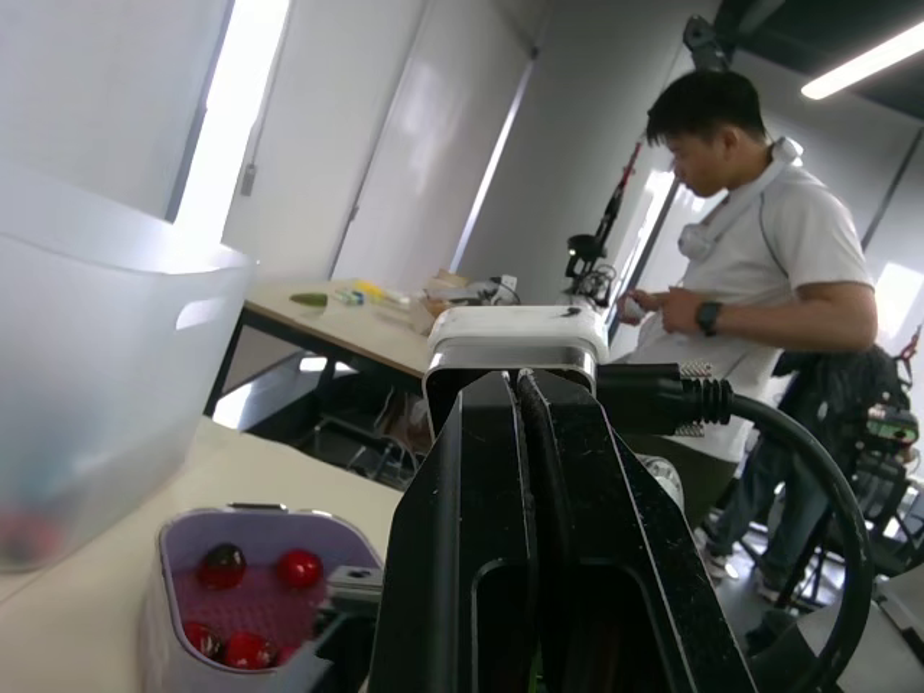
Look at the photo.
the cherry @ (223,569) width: 3 cm.
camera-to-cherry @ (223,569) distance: 39 cm.
